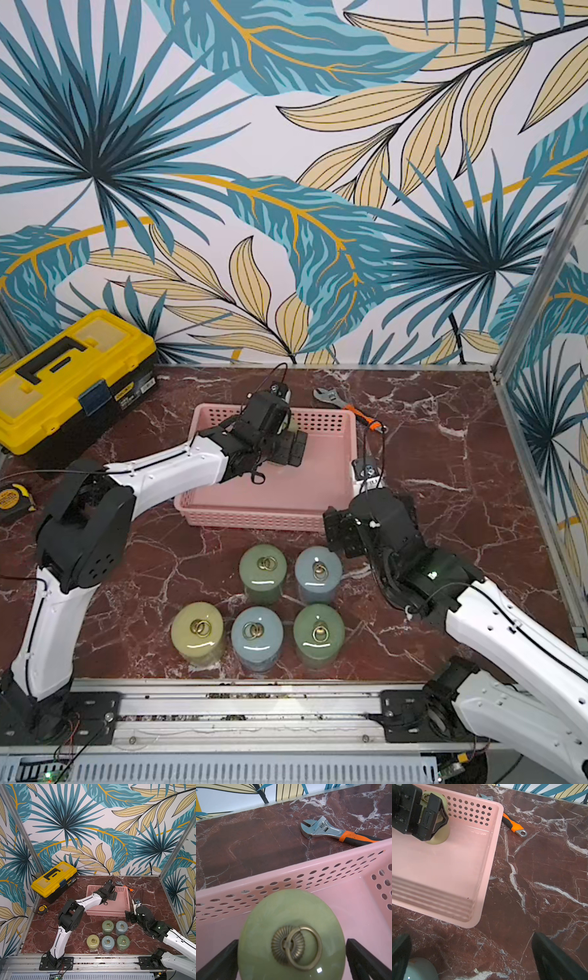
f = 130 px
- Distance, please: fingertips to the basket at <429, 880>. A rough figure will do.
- It measures 8in.
